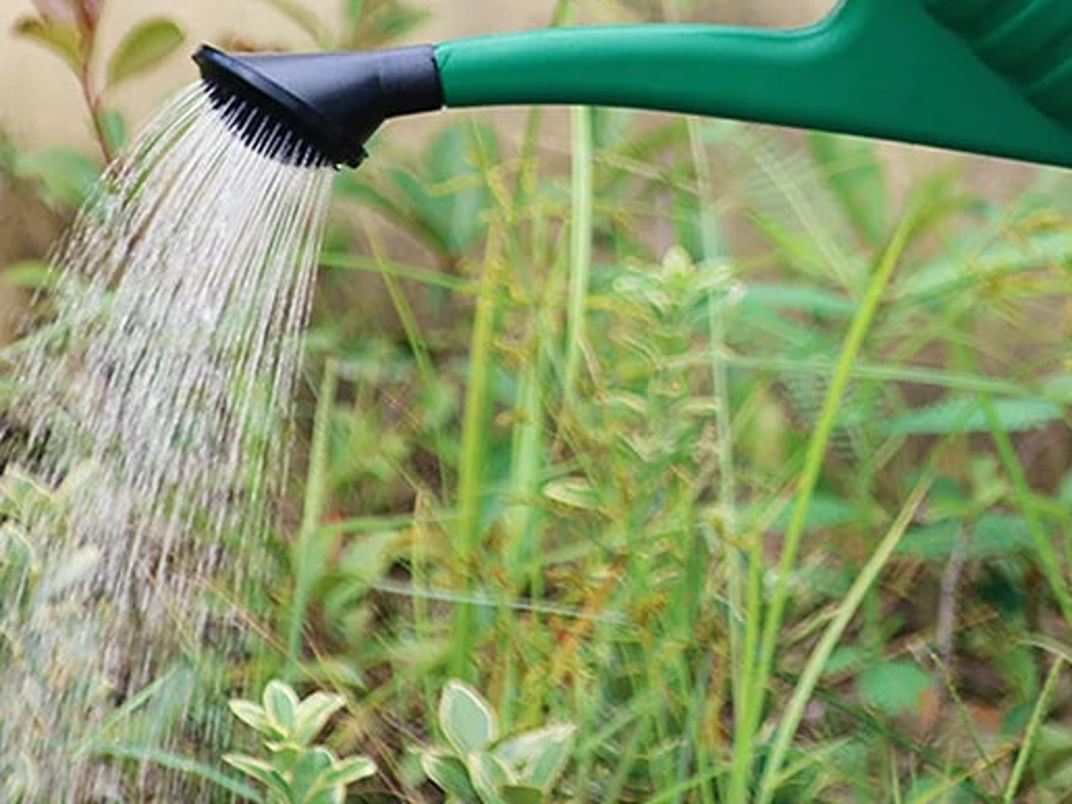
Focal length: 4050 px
how far apart the black sprinkler nozzle at column 318, row 98 and the spot at pixel column 152, row 559
In m, please. A rough figure will do.
=> Approximately 0.5 metres.
What's the depth to the watering can spout at column 670, row 69 (m)? A rough figure will do.
=> Approximately 1.5 metres.
Need to know how much deeper the spot at pixel column 152, row 559 is than the spot at pixel column 626, row 61. In m, please. A rough figure will do.
=> Approximately 0.4 metres.
So how far away from us is the black sprinkler nozzle in this picture (m)? A rough figure will do.
=> Approximately 1.5 metres.
Find the distance between the spot at pixel column 1014, row 123 and the camera. In m, please. A rough figure will do.
=> Approximately 1.5 metres.
